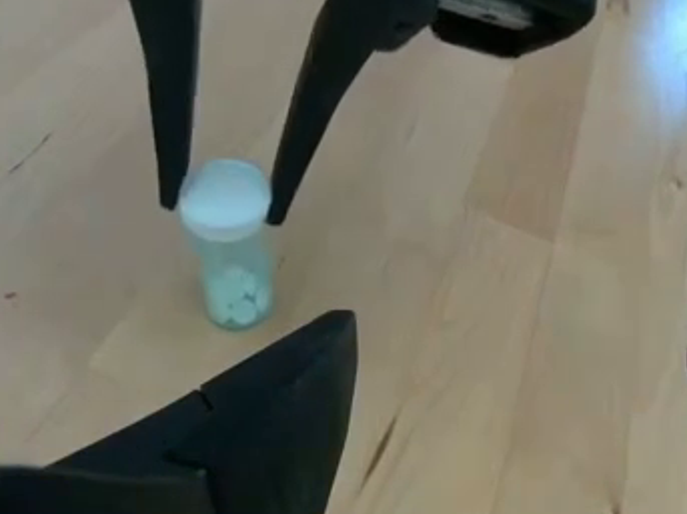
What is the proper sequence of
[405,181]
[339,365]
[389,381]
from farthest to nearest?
1. [405,181]
2. [389,381]
3. [339,365]

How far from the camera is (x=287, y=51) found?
337 millimetres

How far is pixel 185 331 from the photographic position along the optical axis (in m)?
0.237

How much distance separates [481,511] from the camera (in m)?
0.215

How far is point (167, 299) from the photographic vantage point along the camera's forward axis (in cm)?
24.3

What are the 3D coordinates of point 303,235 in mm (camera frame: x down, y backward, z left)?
(-9, -270, 15)

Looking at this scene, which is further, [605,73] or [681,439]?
[605,73]

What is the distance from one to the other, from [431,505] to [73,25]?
261mm

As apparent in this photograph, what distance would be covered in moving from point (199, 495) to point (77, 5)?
0.317 metres

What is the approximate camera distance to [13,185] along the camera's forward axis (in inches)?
10.24

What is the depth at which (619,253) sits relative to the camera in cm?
29.7

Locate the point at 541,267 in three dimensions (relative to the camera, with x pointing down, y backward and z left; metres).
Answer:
(0.005, -0.283, -0.089)

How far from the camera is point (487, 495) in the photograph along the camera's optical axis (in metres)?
0.218

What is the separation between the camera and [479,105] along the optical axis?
34.3 centimetres

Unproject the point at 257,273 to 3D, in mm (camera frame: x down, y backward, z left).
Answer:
(5, -216, 26)

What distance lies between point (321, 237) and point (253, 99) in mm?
84

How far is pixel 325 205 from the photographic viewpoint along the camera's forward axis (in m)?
0.281

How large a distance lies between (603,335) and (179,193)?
0.592ft

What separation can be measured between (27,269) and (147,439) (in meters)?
0.191

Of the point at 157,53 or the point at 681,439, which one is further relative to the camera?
the point at 681,439

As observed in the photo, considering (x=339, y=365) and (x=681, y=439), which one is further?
(x=681, y=439)

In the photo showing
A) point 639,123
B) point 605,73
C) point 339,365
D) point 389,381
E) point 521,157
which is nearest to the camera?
point 339,365

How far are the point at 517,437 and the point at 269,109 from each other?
7.22 inches
